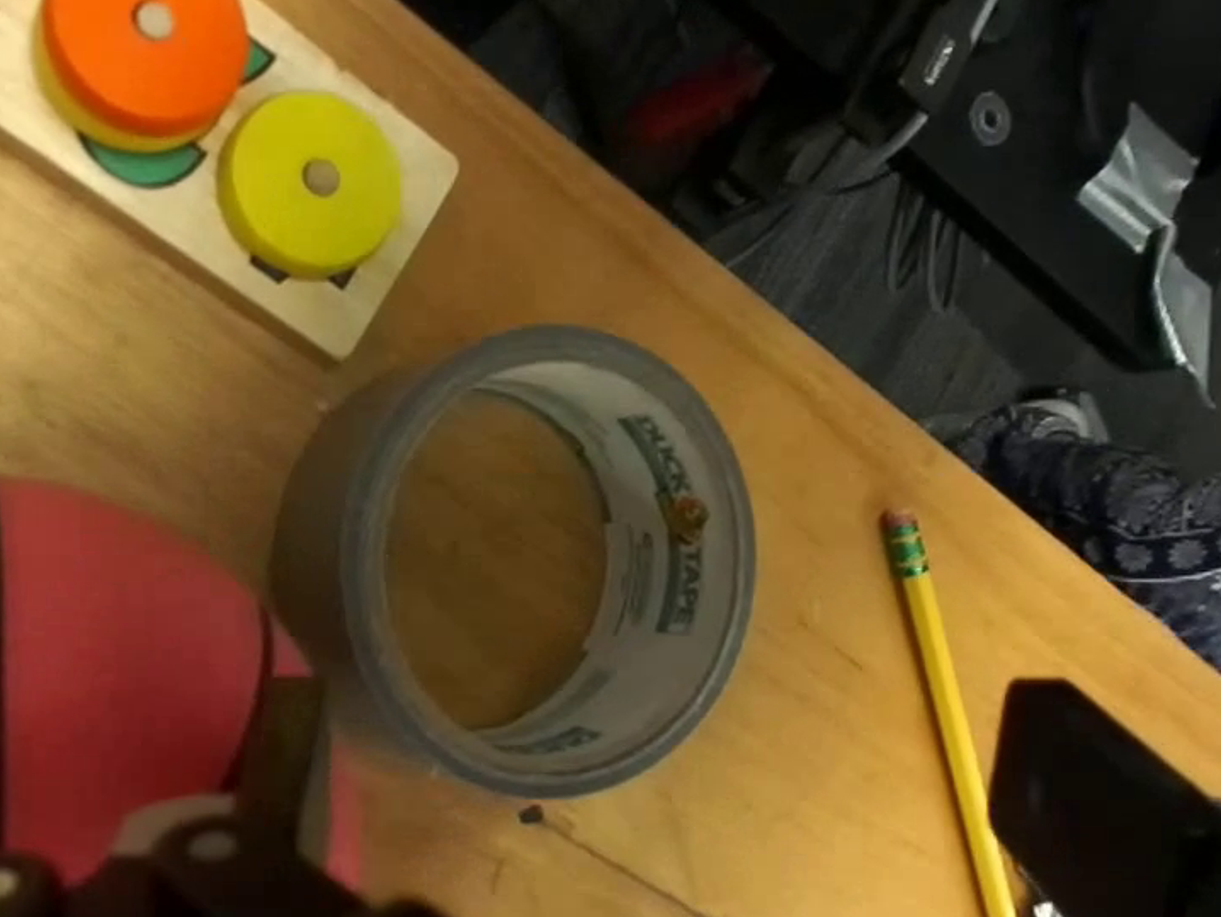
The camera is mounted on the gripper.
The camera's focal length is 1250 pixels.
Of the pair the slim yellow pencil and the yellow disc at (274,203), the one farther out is the slim yellow pencil.
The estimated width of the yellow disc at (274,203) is 3.6 centimeters.
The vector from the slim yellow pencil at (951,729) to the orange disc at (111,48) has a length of 26.3 centimeters.
